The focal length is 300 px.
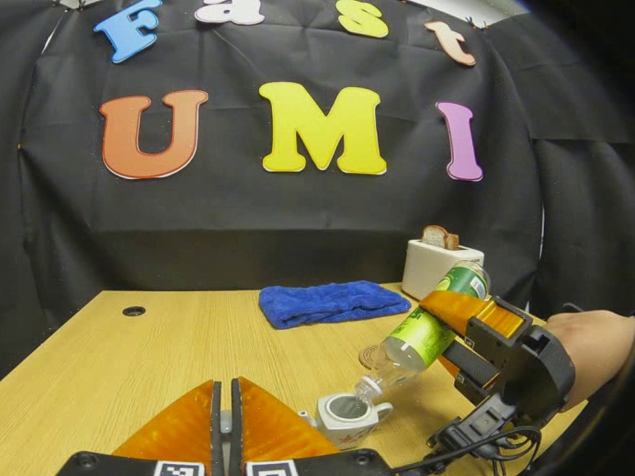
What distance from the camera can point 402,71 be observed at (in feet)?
2.48

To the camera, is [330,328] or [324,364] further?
[330,328]

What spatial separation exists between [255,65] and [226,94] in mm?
133

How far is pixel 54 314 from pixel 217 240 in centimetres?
55.1

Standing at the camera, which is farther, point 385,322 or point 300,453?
point 385,322

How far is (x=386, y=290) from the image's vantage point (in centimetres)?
64.9

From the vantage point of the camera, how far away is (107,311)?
48.1 centimetres

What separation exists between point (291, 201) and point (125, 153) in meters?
0.44

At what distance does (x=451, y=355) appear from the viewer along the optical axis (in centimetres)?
24.1

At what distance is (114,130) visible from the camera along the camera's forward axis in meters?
0.58

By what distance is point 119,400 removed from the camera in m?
0.24

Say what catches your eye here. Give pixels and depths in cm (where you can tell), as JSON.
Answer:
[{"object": "teapot", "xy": [347, 413]}, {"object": "tabletop", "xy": [150, 358], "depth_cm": 34.6}, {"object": "water bottle", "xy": [416, 340]}]

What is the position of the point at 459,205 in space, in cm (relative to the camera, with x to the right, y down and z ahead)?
(44.9, -11.8, 82.9)

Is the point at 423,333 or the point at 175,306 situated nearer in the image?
the point at 423,333

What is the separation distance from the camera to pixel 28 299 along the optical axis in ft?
1.56

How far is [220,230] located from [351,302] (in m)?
0.35

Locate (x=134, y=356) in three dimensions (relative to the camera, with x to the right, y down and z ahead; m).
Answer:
(-0.264, 0.204, 0.343)

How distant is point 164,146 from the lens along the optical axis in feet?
2.05
